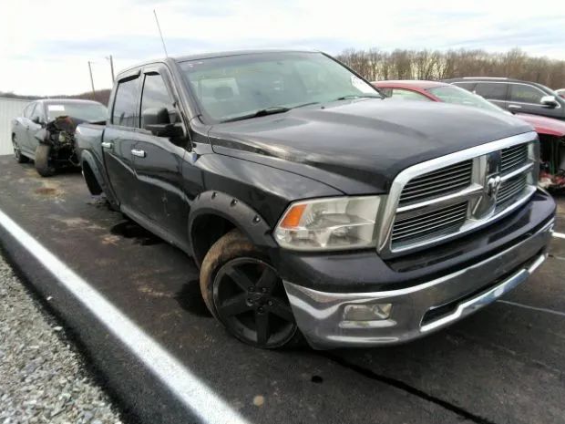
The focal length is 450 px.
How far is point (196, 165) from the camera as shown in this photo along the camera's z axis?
2.90 metres

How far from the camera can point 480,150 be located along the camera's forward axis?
2.30m

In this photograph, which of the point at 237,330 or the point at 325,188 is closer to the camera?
the point at 325,188

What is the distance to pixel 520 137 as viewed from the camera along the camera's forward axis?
2.65 metres

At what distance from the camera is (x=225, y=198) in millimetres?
2572

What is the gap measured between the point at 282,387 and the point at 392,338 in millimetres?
721

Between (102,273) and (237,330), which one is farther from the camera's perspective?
(102,273)

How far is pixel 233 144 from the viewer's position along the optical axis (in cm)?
266

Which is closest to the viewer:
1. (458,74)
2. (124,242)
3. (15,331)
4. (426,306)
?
(426,306)

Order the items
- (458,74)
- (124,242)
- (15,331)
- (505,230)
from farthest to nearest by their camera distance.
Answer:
1. (458,74)
2. (124,242)
3. (15,331)
4. (505,230)

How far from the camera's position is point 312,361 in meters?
2.67

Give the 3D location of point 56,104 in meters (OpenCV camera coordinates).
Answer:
(-5.21, -2.47, 10.36)

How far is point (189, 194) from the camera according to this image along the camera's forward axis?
3.01 metres

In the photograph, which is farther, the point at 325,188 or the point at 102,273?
the point at 102,273

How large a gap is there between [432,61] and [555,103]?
41.3m

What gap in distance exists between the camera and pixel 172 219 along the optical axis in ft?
11.2

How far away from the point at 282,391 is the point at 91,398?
1014 millimetres

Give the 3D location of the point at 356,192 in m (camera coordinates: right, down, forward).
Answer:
(0.34, -0.09, 2.08)

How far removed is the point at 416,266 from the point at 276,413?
1.01 meters

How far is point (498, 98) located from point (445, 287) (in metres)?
9.12

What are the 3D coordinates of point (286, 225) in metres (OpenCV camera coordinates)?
(0.02, 0.07, 2.19)

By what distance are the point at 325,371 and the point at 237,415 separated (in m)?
0.58

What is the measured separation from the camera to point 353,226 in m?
2.10
